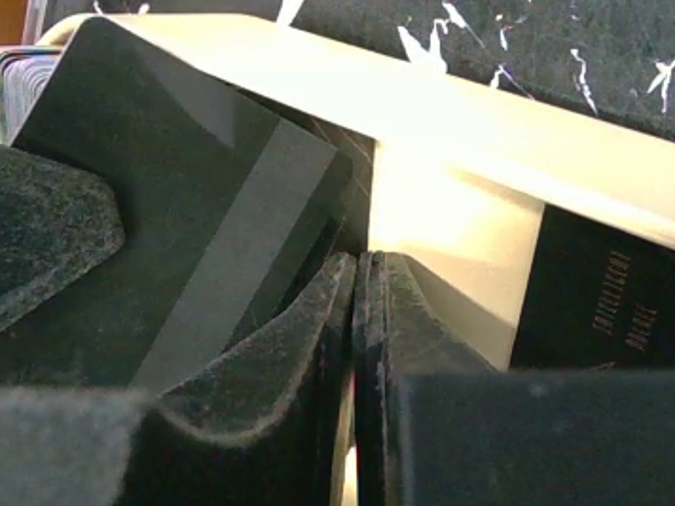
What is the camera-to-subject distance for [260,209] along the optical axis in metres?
0.14

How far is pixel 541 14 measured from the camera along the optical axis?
0.399 ft

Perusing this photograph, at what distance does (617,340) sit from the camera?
12.2 centimetres

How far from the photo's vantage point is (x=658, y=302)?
115 millimetres

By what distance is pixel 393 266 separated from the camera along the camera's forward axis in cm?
13.4

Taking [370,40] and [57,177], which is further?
[370,40]

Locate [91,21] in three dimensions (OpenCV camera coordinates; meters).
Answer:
(-0.039, -0.037, 0.120)

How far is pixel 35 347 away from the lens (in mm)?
127

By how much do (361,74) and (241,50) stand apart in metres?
0.02

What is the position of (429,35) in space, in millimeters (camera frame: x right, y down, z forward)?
(18, -42, 138)

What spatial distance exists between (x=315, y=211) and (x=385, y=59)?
3.2cm

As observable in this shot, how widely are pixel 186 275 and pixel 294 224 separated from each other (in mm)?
22

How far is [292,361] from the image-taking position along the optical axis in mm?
92

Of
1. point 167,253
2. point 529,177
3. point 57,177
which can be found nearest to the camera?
point 529,177

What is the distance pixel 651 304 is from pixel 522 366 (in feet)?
0.09

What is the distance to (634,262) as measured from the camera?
0.12 m

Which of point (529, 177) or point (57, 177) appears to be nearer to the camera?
point (529, 177)

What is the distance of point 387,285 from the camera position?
0.12m

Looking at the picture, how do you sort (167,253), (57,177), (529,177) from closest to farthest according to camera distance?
1. (529,177)
2. (57,177)
3. (167,253)

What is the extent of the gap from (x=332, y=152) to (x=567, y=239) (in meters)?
0.05

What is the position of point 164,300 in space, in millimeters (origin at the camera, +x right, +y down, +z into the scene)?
(-30, 8, 135)
